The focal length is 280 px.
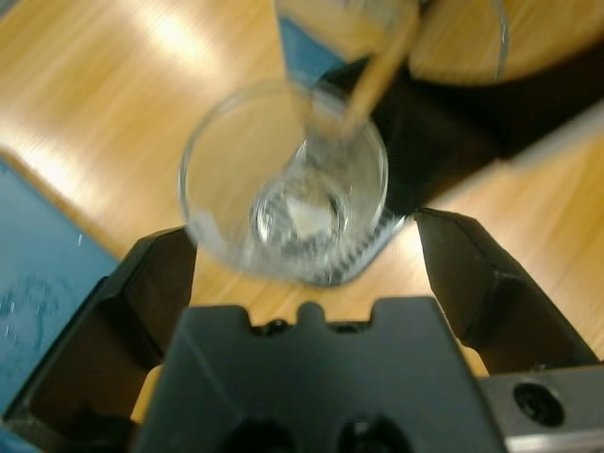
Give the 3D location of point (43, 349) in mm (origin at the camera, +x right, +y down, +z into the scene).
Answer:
(-193, 77, 200)

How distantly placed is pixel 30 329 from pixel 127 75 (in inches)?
8.31

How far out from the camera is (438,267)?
10.3 centimetres

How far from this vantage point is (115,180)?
215mm

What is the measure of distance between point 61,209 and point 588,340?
1.283 feet

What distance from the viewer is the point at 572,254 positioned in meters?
0.191

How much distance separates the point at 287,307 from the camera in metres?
0.196

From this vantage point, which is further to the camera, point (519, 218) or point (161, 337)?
point (519, 218)

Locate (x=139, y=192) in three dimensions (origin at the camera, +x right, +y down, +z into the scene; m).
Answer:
(-0.129, -0.039, 0.213)

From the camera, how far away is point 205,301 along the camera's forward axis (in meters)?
0.200

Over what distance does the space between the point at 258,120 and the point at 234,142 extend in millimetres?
13

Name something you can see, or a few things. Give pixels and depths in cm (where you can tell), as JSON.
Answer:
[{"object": "small clear glass tumbler", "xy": [284, 179]}, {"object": "black drip tray", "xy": [429, 142], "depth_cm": 9.2}]

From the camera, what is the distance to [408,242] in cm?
19.8

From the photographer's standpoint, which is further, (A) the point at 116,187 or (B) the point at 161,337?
(A) the point at 116,187

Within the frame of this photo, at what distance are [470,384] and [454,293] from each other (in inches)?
2.11

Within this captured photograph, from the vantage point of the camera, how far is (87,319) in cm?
6.4

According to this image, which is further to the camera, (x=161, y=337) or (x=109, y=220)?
(x=109, y=220)

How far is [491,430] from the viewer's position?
0.038 metres
